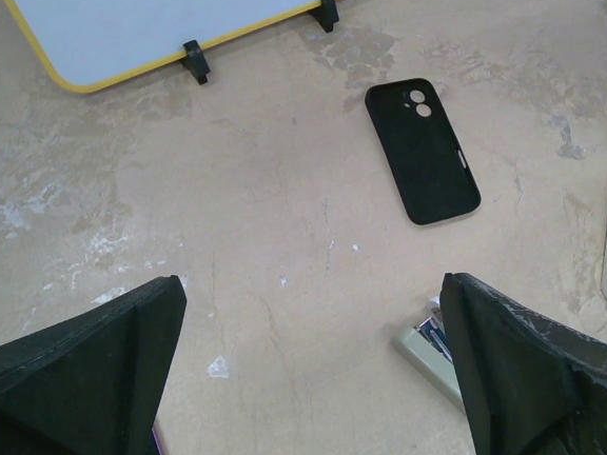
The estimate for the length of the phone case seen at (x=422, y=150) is 152 mm.
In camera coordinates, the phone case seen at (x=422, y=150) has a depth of 450 mm.
